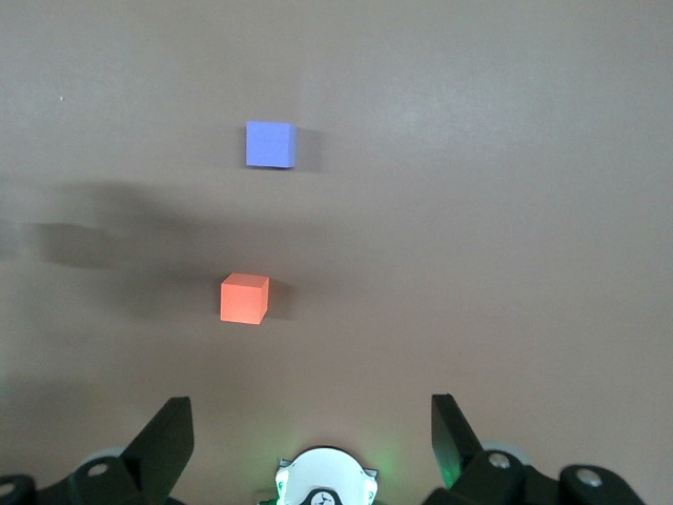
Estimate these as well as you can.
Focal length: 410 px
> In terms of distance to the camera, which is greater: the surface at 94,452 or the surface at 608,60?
the surface at 94,452
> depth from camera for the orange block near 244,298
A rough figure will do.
63cm
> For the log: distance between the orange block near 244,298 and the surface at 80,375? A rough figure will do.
39cm
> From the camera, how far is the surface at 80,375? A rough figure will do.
75cm
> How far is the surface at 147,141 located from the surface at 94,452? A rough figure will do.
61cm
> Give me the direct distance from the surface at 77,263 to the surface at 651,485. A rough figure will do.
109cm
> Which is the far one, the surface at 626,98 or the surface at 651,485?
the surface at 651,485
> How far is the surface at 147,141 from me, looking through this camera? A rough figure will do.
64cm
